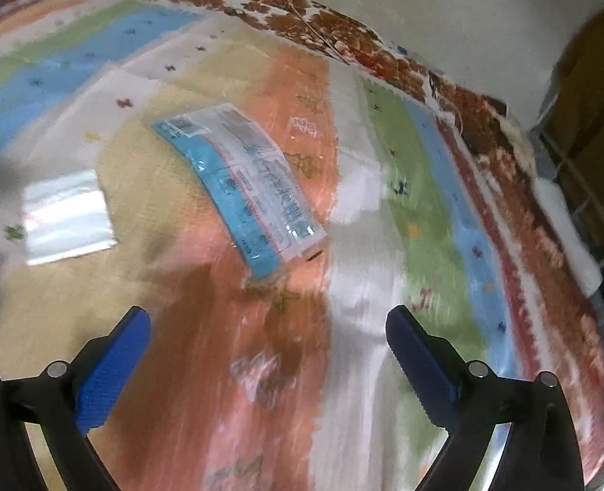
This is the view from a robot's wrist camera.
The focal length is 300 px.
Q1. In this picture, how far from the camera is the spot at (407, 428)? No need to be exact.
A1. 0.18 m

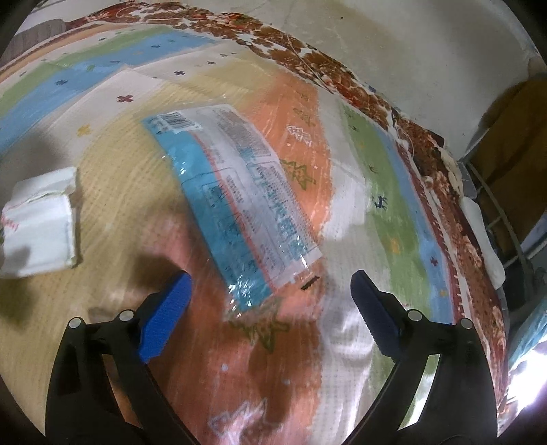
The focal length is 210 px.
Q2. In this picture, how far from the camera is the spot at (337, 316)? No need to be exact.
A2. 0.14 m

